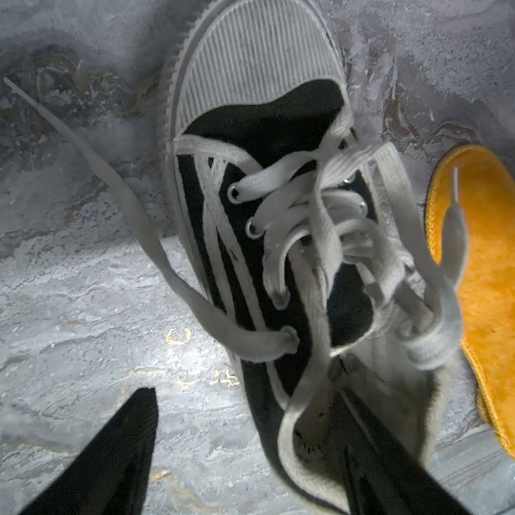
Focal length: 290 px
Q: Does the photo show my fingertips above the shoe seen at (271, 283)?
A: No.
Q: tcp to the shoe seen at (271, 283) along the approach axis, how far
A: Roughly 3.9 cm.
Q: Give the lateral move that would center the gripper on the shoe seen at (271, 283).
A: Best guess: 1.1 cm to the right.
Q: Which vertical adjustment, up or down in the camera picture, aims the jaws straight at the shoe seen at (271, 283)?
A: It's up.
